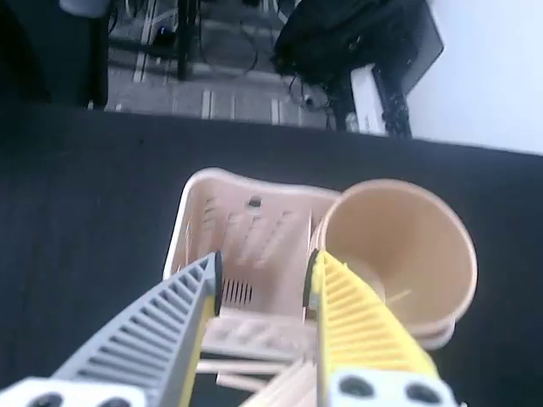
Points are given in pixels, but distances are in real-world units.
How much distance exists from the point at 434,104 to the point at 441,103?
0.094 feet

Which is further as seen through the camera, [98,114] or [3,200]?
[98,114]

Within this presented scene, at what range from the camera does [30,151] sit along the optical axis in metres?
0.369

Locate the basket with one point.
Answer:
(242, 225)

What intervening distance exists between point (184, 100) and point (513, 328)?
114.5cm

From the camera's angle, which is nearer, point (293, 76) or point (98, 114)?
point (98, 114)

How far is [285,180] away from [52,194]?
0.721 ft

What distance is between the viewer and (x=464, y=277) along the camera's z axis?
234mm

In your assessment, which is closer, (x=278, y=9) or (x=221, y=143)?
(x=221, y=143)

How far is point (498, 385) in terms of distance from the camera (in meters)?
0.359

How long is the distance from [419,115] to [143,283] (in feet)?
3.380

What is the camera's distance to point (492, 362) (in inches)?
14.46

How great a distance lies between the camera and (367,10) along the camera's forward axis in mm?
1153

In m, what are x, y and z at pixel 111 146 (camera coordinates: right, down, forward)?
(-0.158, -0.056, 0.387)

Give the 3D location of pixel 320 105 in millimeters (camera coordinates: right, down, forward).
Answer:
(171, -346, 1395)

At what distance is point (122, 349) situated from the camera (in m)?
0.084

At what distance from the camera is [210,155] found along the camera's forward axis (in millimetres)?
403

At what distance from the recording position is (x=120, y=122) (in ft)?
1.313
